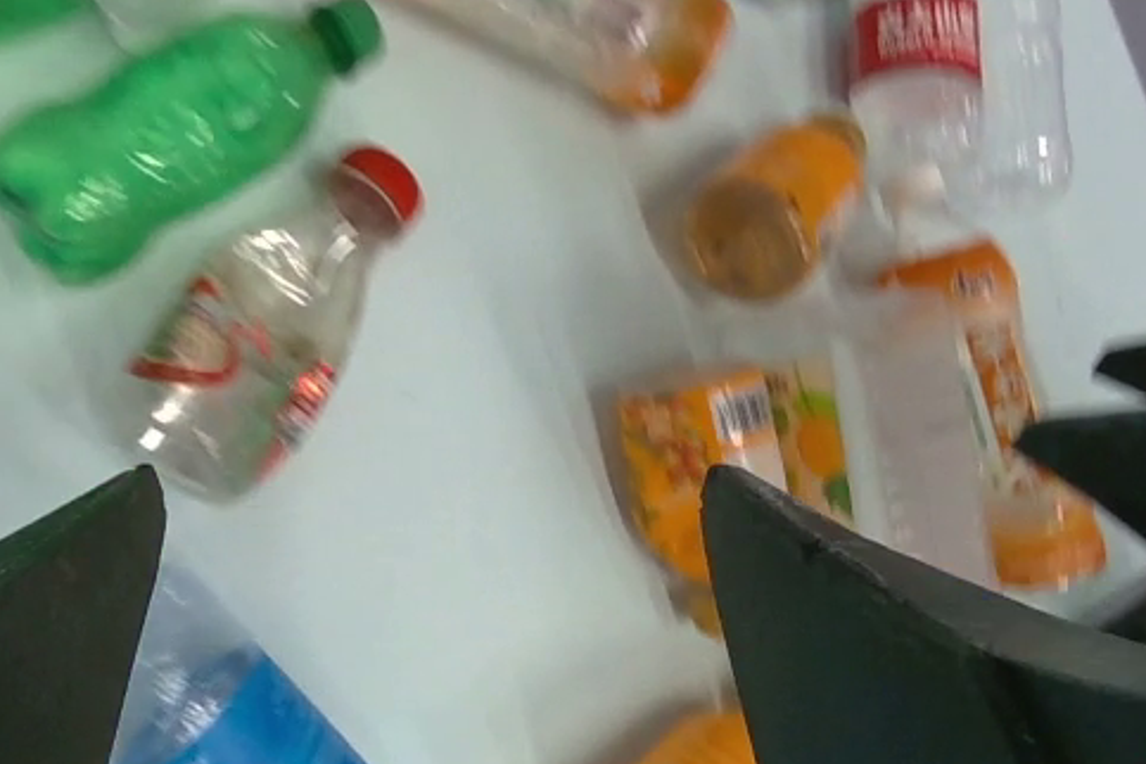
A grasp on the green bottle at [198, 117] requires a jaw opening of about 2.2 inches.
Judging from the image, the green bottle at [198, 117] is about 6.3 inches long.
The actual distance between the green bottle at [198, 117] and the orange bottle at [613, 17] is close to 7.2 inches.
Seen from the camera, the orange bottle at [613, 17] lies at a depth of 15.5 inches.
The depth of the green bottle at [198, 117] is 12.9 inches.
